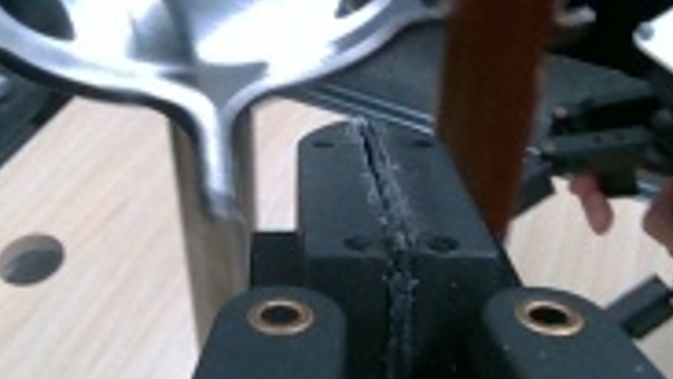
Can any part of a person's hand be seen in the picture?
Yes, on the right side

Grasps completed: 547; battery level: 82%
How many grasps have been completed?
547 grasps

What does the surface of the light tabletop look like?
It has a pale wood-grain look.

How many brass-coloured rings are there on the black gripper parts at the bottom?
Two

I'd like the distance from the camera to the red-brown handle near [498, 42].
Around 14 cm.

